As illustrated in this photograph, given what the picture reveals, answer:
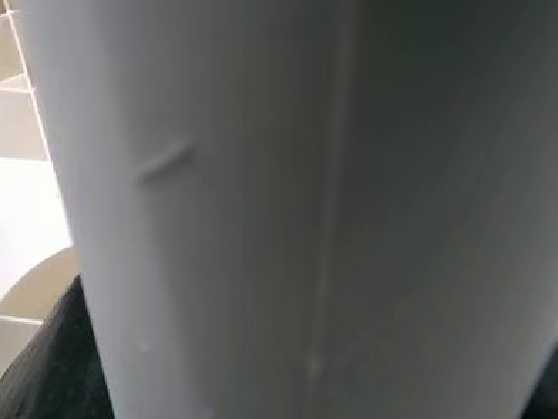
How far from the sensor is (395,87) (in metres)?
0.047

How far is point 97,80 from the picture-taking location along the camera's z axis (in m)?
0.051

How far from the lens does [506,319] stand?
61 millimetres

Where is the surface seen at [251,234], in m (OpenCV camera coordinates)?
(-0.003, 0.002, 0.053)

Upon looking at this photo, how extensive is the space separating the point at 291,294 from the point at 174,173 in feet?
0.053

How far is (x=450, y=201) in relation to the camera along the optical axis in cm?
5.2

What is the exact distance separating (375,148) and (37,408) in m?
0.043

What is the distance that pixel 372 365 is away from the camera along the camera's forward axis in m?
0.060

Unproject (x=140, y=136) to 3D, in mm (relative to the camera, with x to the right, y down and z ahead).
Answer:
(-13, -7, 52)

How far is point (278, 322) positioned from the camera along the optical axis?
5.7cm

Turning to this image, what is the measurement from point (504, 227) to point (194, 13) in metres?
0.034

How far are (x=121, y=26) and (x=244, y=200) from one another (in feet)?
0.061

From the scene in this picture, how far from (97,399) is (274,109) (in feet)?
0.119

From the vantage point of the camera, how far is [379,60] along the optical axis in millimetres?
46

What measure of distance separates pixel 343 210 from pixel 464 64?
15 millimetres

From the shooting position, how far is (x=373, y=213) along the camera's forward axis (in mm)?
52

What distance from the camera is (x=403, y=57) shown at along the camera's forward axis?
4.6 centimetres

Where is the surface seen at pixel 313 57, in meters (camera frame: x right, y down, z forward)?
(0.003, -0.012, 0.046)
